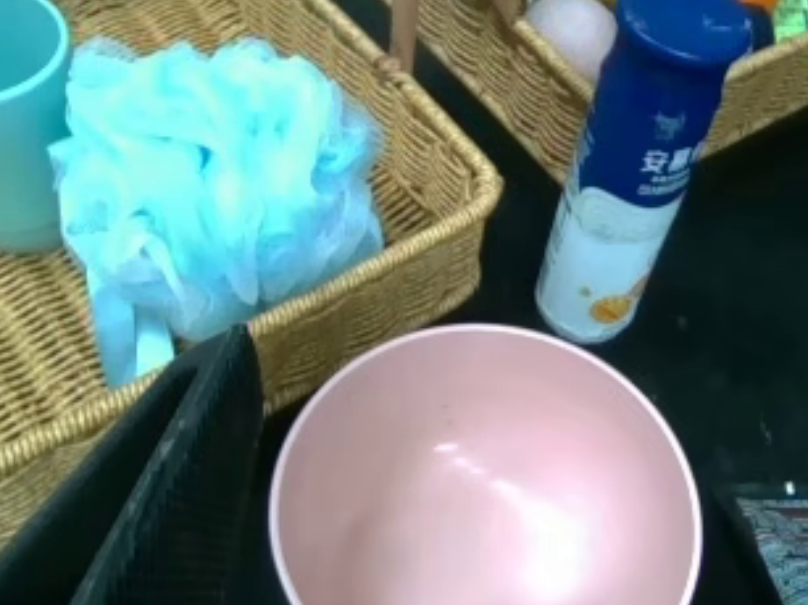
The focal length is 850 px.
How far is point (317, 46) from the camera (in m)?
0.44
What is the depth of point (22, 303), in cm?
38.1
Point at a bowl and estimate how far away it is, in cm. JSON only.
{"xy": [482, 524], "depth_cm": 35.2}
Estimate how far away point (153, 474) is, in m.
0.10
